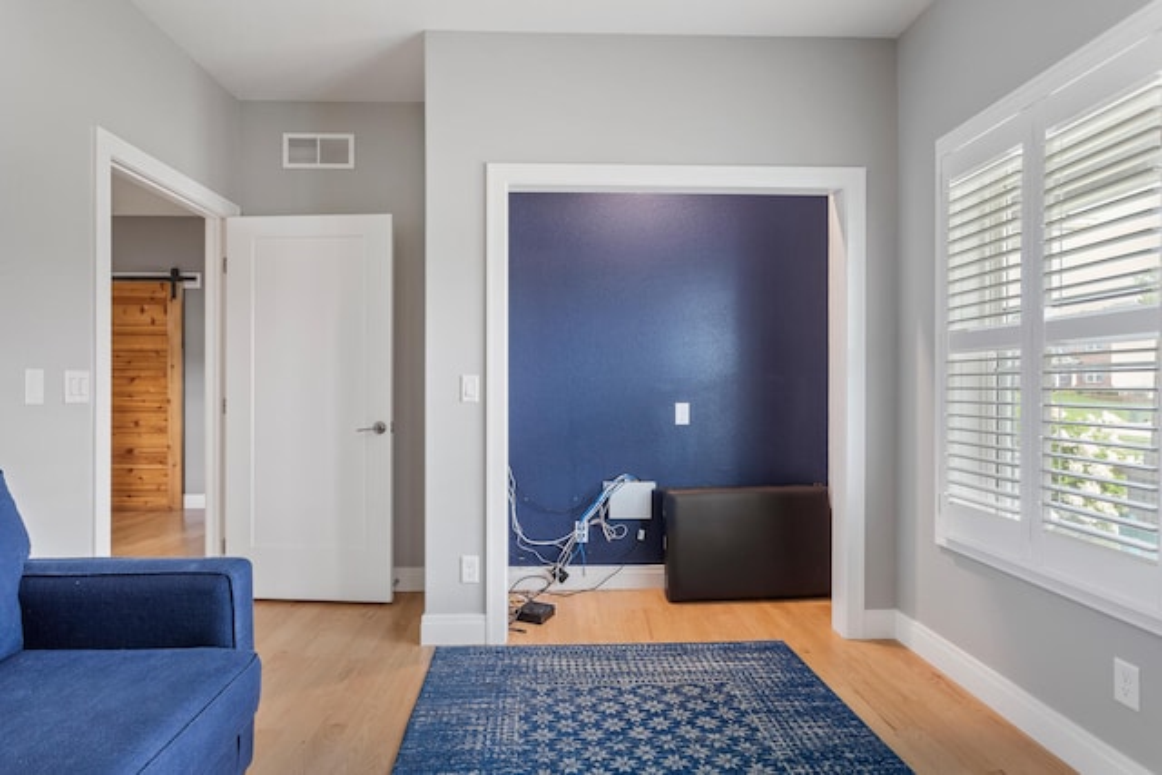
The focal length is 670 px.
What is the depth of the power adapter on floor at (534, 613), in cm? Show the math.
Edge pixels: (515, 608), (554, 616)
True size ≈ 18.7 cm
Apparent size = √((554 − 515)² + (616 − 608)²) = 40 px
Distance from the camera = focal length × true size / apparent size = 670 × 18.7 / 40 = 313.2 cm
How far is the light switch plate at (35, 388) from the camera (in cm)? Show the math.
Edge pixels: (34, 368), (34, 405)
True size ≈ 12.0 cm
Apparent size = 405 − 368 = 37 px
Distance from the camera = focal length × true size / apparent size = 670 × 12.0 / 37 = 217.3 cm
